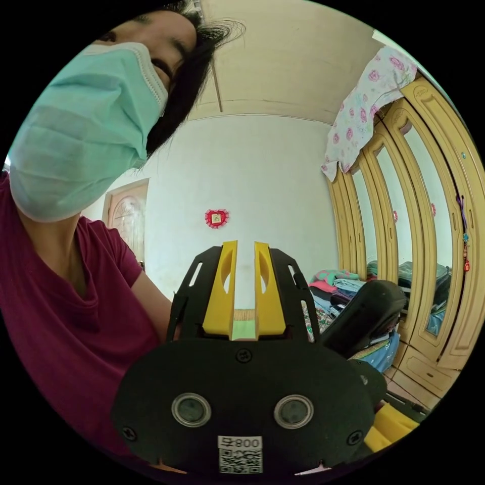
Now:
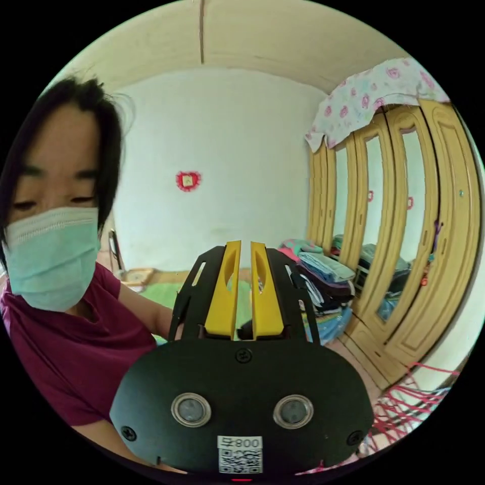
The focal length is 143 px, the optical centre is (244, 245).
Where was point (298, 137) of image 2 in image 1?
[316, 172]
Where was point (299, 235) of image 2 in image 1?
[332, 266]
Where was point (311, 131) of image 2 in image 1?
[326, 162]
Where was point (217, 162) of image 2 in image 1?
[244, 200]
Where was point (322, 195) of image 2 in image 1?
[348, 221]
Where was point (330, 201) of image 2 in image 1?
[356, 224]
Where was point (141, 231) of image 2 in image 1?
[169, 265]
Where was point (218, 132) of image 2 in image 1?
[243, 174]
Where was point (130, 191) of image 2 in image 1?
[161, 226]
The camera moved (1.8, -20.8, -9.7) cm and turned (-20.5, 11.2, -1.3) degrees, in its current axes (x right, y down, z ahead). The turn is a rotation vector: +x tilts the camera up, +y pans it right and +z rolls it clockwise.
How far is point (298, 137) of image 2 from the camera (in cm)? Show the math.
Match in image 1: (316, 172)
Lens distortion: too large to triangulate
Estimated depth ~ 182.6 cm
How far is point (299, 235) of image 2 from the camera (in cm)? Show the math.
Match in image 1: (332, 266)
Lens distortion: too large to triangulate
Estimated depth ~ 237.5 cm
